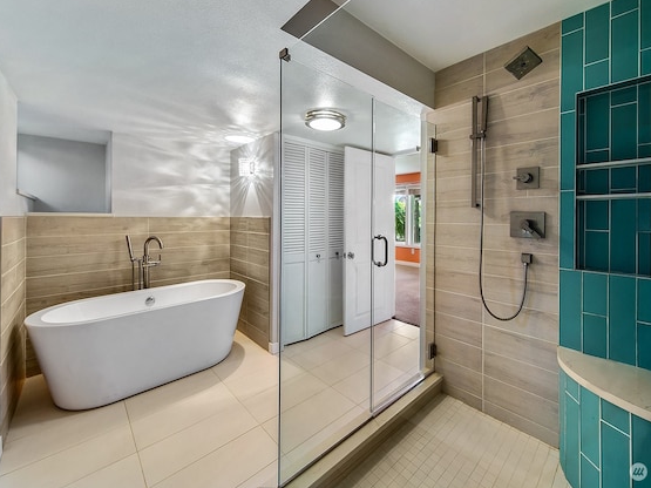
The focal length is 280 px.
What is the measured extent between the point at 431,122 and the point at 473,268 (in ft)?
3.91

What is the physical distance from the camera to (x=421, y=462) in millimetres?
1626

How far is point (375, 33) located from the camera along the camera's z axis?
1.72m

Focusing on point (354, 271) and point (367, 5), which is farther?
point (354, 271)

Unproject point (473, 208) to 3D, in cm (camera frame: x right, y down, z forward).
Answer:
(107, -26, 198)

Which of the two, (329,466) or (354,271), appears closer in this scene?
(329,466)

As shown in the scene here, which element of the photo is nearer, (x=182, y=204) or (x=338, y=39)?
(x=338, y=39)

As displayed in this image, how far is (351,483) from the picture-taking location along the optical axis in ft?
5.01

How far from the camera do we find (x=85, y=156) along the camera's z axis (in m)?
3.51

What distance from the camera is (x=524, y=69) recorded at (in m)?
1.69

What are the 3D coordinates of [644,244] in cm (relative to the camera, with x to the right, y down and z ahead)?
(164, 0, 136)

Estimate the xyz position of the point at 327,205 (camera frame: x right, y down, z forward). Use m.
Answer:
(0.03, -0.33, 2.45)

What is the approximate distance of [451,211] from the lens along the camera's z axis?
2120 mm

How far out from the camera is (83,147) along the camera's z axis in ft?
11.5

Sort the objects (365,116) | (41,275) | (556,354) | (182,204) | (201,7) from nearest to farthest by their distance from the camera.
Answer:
(201,7) < (556,354) < (365,116) < (41,275) < (182,204)

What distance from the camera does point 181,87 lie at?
7.07 feet

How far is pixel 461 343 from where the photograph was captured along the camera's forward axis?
209 centimetres

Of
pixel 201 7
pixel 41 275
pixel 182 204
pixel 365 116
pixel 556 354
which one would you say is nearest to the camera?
pixel 201 7

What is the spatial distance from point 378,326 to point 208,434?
5.01 ft

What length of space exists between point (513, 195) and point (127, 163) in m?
3.71

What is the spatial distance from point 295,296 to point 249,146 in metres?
2.16

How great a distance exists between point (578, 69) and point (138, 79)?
2758mm

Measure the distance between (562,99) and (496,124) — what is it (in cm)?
36
